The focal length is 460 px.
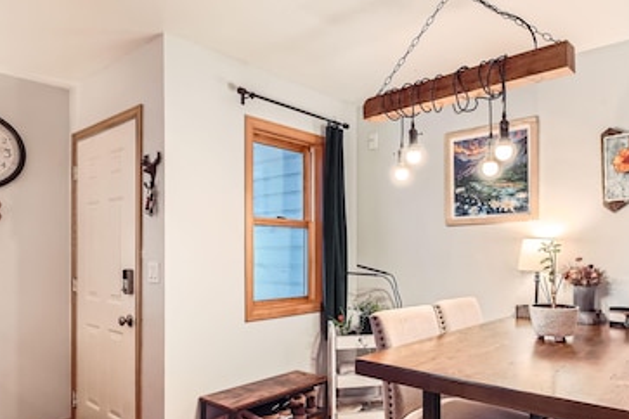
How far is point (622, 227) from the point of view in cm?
240

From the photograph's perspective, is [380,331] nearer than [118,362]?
Yes

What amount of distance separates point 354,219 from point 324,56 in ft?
4.58

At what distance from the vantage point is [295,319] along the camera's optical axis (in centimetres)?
341

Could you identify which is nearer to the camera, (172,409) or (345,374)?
(172,409)

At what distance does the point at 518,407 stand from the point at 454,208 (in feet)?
7.08

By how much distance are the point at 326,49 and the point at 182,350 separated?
199 cm

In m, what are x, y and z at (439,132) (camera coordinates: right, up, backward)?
(0.95, 0.56, -3.39)

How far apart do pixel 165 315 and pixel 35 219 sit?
1.60 metres

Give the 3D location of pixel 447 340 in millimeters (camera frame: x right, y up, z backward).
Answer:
(623, -607, -1997)

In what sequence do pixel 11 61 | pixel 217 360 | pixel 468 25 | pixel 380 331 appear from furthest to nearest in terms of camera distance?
1. pixel 11 61
2. pixel 217 360
3. pixel 468 25
4. pixel 380 331

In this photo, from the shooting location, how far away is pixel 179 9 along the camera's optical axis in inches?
102

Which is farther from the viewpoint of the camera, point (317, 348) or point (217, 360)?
point (317, 348)

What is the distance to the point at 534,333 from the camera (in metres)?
2.12

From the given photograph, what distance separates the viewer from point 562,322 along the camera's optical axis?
1.89m

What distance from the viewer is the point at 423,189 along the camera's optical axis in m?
3.45

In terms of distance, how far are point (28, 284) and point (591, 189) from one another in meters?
3.90

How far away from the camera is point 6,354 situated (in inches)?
138

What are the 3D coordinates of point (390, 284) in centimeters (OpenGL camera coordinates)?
(64, -62, -363)

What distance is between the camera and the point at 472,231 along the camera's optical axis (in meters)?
3.13

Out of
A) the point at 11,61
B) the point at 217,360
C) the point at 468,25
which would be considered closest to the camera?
the point at 468,25

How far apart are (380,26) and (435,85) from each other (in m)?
0.61

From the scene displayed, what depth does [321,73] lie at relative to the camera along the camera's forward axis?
131 inches
